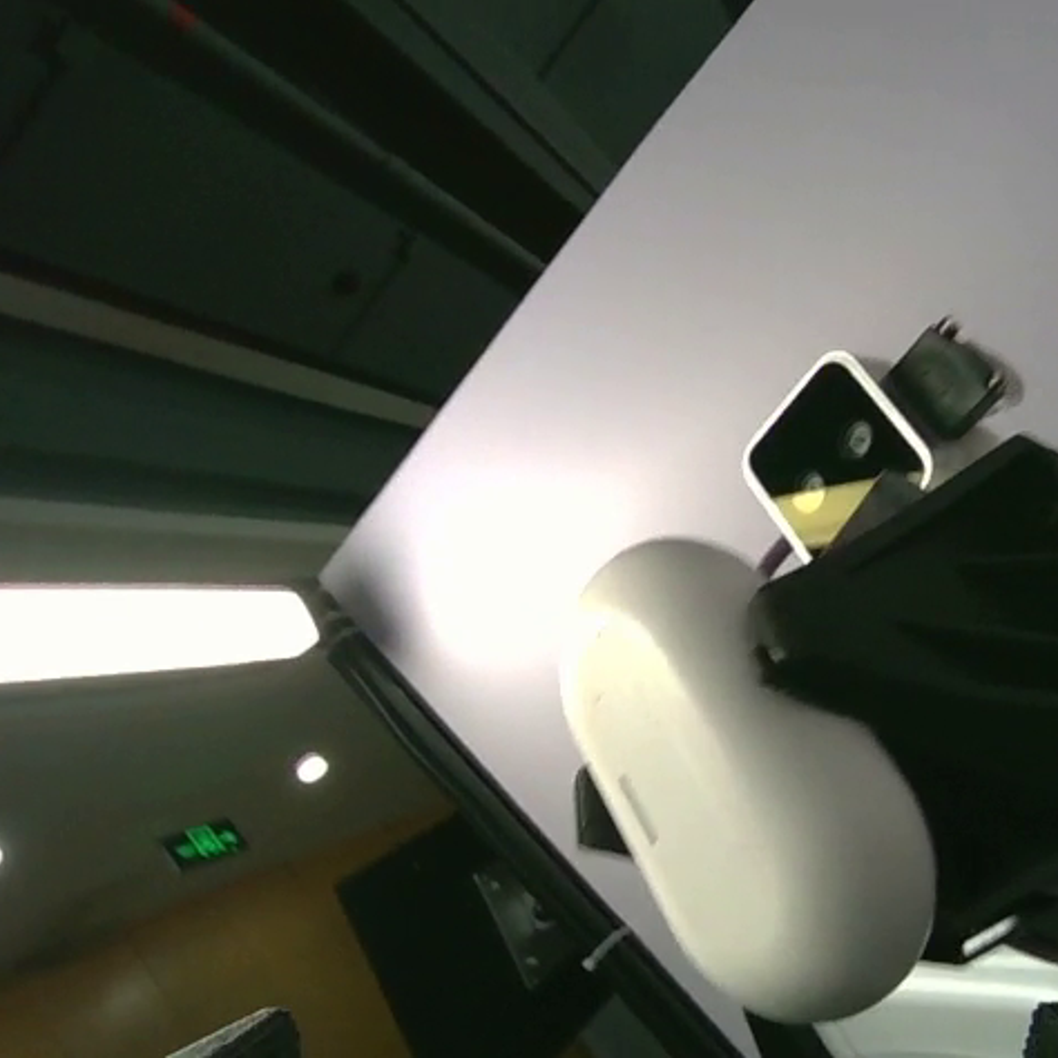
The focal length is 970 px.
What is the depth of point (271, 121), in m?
2.26
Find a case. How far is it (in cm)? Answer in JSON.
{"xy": [742, 791], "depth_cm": 11.5}
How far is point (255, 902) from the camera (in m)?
3.70
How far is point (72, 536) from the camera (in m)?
2.27
